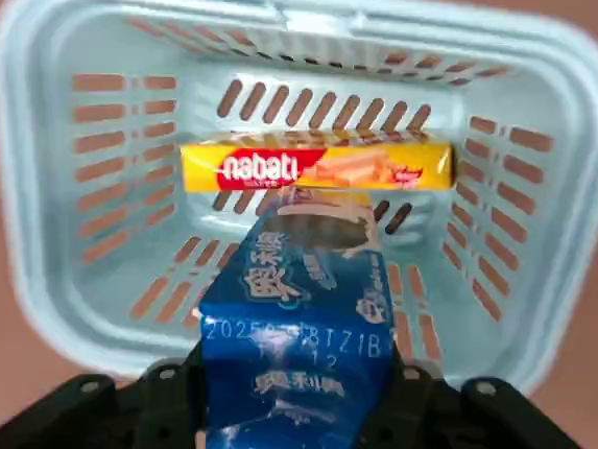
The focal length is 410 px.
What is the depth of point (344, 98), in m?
0.37
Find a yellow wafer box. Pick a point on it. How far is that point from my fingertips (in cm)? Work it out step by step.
Where the fingertips would meet: at (302, 335), depth ≈ 15.6 cm
Yellow wafer box: at (314, 166), depth ≈ 29.8 cm
Forward = object depth − fingertip depth = 29.8 − 15.6 = 14.2 cm
Right of the fingertips ≈ 0.1 cm
Down from the fingertips ≈ -7.8 cm
Distance = √(forward² + right² + down²) = √(14.2² + 0.1² + (-7.8)²) = 16.2 cm
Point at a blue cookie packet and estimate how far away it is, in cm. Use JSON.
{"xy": [296, 355], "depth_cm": 11.3}
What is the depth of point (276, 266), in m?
0.14
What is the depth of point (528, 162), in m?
0.25
